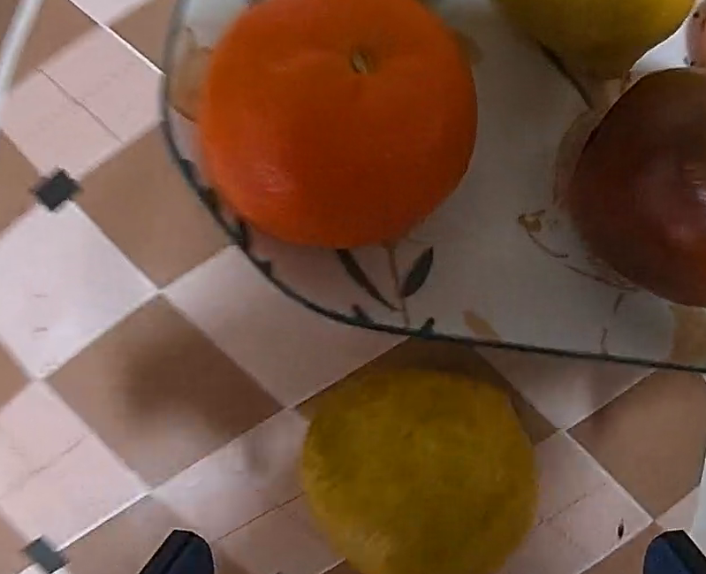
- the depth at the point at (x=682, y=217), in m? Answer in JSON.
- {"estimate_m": 0.102}
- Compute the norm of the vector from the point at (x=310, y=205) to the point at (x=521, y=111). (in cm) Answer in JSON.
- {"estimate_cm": 8.2}
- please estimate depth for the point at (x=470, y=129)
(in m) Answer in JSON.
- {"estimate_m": 0.112}
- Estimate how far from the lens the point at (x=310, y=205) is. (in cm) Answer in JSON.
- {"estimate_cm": 10.6}
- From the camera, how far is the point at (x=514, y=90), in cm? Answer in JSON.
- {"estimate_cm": 15.1}
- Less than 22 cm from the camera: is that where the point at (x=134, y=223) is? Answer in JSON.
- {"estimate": true}
